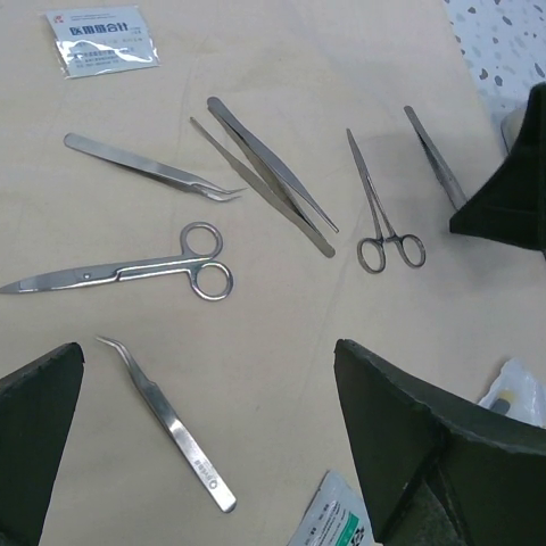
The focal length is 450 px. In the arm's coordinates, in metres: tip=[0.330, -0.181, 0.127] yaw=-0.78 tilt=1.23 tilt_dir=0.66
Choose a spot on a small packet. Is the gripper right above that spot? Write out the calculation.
Small packet: at (98, 40)
Going straight down, the gripper lands at: (150, 387)
Error right in the image ≈ -0.051 m
Error up in the image ≈ 0.225 m
Image right, in the arm's axes = (cos(yaw), sin(yaw)) = (cos(-0.78), sin(-0.78)) = (0.711, -0.703)
Image up, in the arm's axes = (-sin(yaw), cos(yaw)) = (0.703, 0.711)
Move = error right × image right + error up × image up = -0.051 × (0.711, -0.703) + 0.225 × (0.703, 0.711) = (0.122, 0.196) m
Goal = tip + move = (0.330, -0.181) + (0.122, 0.196) = (0.452, 0.015) m
Length of the move = √(0.122² + 0.196²) = 0.231 m
Lined up (within 0.02 m)? 0.231 ≥ 0.02, so no
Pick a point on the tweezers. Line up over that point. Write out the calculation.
Tweezers: at (174, 176)
Going straight down, the gripper lands at: (150, 387)
Error right in the image ≈ 0.006 m
Error up in the image ≈ 0.133 m
Image right, in the arm's axes = (cos(yaw), sin(yaw)) = (cos(-0.78), sin(-0.78)) = (0.711, -0.703)
Image up, in the arm's axes = (-sin(yaw), cos(yaw)) = (0.703, 0.711)
Move = error right × image right + error up × image up = 0.006 × (0.711, -0.703) + 0.133 × (0.703, 0.711) = (0.098, 0.090) m
Goal = tip + move = (0.330, -0.181) + (0.098, 0.090) = (0.428, -0.091) m
Length of the move = √(0.098² + 0.090²) = 0.133 m
Lined up already (within 0.02 m)? 0.133 ≥ 0.02, so no
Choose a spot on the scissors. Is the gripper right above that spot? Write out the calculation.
Scissors: at (189, 264)
Going straight down, the gripper lands at: (150, 387)
Error right in the image ≈ 0.020 m
Error up in the image ≈ 0.076 m
Image right, in the arm's axes = (cos(yaw), sin(yaw)) = (cos(-0.78), sin(-0.78)) = (0.711, -0.703)
Image up, in the arm's axes = (-sin(yaw), cos(yaw)) = (0.703, 0.711)
Move = error right × image right + error up × image up = 0.020 × (0.711, -0.703) + 0.076 × (0.703, 0.711) = (0.068, 0.040) m
Goal = tip + move = (0.330, -0.181) + (0.068, 0.040) = (0.398, -0.141) m
Length of the move = √(0.068² + 0.040²) = 0.079 m
Lined up (within 0.02 m)? 0.079 ≥ 0.02, so no
